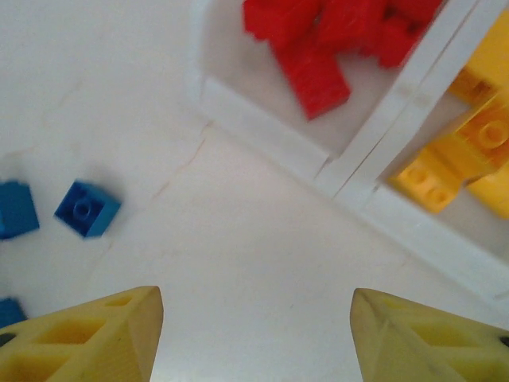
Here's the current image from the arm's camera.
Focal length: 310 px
- how far left-right is the blue cube at (87,208) relative to the hand
A rough figure will do.
- left 5 in
- Along the tool's pointing axis, how far past the tip is the blue cube at (87,208)? A rough figure will do.
- 5 in
- Compute the lateral displacement of the yellow-orange lego at (428,182) from the center of the fingertips. A rough figure will do.
- right 4 in
- Tell me the along-axis distance from the gripper's tips to the blue lego at (18,216). A rough figure will do.
- 5 in
- How much lateral travel brings the tool tip in line with the blue lego at (18,216)? A rough figure will do.
- left 7 in
- What is the depth gap between the gripper fingertips and the yellow-orange lego at (428,182), along the approach direction only? A rough figure will do.
- 4 in
